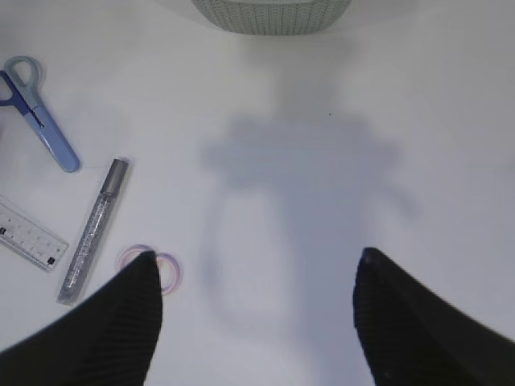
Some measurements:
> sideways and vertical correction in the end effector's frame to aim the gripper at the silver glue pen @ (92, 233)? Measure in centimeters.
Go 13.6cm left and 11.1cm down.
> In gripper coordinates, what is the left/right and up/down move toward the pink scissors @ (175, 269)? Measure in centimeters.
You'd move 6.6cm left and 14.1cm down.
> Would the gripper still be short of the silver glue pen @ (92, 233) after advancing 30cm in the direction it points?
nope
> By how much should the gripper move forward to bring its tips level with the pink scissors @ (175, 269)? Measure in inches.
7.1in along the approach axis.
